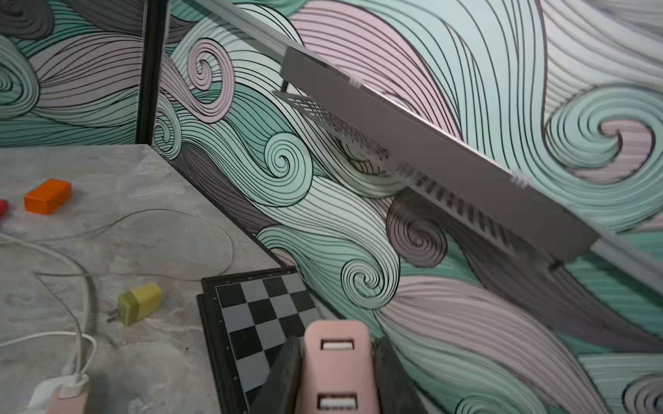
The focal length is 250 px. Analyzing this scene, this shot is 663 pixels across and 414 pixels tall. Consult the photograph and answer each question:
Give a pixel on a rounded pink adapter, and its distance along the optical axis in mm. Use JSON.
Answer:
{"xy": [336, 379], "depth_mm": 83}

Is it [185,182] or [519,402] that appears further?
[185,182]

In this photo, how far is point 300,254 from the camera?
0.597 metres

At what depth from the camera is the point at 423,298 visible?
490mm

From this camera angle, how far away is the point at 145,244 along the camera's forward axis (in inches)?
18.81

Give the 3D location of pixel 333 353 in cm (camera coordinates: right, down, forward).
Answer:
(0.1, 4.8, 8.9)

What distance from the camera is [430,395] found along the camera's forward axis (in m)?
0.489

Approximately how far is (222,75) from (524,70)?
58.5 cm

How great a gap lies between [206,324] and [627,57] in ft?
2.175

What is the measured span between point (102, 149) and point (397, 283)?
784mm

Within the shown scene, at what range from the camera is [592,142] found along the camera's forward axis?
0.332 meters

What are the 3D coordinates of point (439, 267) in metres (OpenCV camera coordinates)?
(0.200, 0.104, 0.465)

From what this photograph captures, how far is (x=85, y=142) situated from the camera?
0.638 meters

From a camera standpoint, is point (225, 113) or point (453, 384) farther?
point (225, 113)

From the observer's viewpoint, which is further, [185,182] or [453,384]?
[185,182]

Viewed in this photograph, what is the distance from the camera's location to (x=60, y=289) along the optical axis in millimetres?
365

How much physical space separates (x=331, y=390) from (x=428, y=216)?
415mm

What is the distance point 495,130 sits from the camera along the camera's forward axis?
14.88 inches
